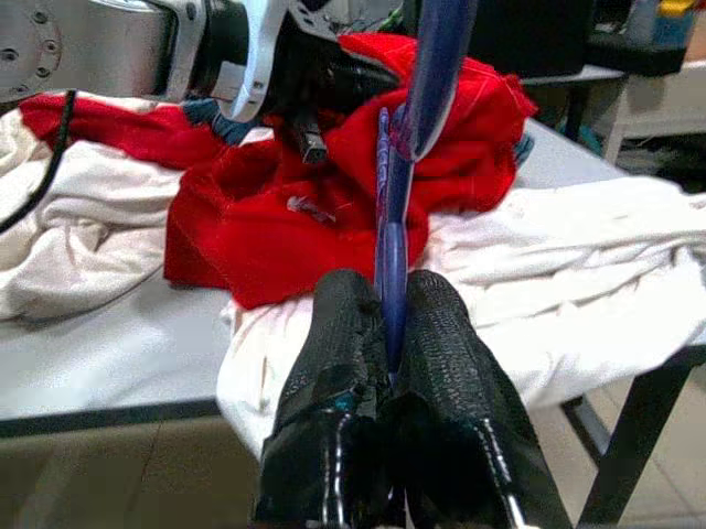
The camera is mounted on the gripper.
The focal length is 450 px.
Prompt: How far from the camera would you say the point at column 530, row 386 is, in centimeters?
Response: 25.4

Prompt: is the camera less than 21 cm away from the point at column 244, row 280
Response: No

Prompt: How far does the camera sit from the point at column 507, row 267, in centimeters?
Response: 29.3

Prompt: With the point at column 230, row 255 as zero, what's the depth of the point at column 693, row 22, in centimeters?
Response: 59.5

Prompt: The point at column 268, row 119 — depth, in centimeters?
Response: 27.7

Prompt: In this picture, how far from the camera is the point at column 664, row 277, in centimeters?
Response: 29.7

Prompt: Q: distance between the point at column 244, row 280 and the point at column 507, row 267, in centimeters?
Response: 17.3

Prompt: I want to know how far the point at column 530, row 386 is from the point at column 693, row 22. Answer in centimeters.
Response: 100.6

